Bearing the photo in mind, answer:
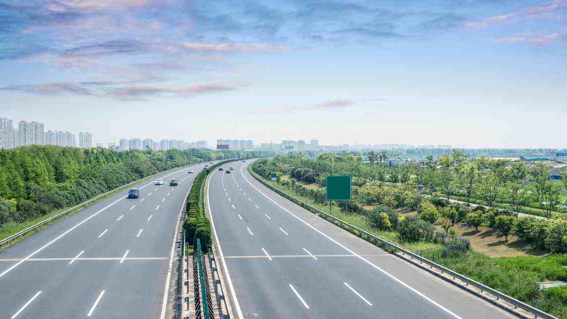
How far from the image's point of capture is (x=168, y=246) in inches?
1073

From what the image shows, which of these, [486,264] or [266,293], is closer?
[266,293]

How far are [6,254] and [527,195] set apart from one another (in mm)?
56668

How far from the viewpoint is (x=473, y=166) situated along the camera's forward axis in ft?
254

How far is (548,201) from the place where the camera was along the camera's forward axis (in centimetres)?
4900

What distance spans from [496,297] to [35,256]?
83.6 ft

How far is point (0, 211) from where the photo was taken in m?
39.8

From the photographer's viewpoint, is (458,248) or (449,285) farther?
(458,248)

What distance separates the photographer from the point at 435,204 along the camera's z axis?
53.6 meters

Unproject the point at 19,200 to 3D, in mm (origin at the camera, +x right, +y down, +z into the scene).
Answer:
(-34914, 5466, 53153)

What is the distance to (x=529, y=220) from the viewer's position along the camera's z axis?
33.8 metres

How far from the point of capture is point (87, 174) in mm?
67189

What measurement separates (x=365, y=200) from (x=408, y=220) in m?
27.4

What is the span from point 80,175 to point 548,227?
2730 inches

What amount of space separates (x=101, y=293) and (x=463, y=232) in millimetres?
35552

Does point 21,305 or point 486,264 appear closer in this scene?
point 21,305

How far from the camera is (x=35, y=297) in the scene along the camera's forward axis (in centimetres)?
1737

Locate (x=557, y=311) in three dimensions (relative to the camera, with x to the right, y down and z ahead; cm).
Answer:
(1115, 618, 1602)

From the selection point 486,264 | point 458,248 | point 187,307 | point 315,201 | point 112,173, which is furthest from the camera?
point 112,173

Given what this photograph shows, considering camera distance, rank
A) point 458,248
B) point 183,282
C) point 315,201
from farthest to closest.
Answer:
point 315,201 → point 458,248 → point 183,282

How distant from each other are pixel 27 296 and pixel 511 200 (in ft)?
171

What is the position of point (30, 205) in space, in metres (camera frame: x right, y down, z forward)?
(-29.92, 5.48, 47.51)

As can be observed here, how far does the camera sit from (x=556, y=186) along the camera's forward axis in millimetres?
47818
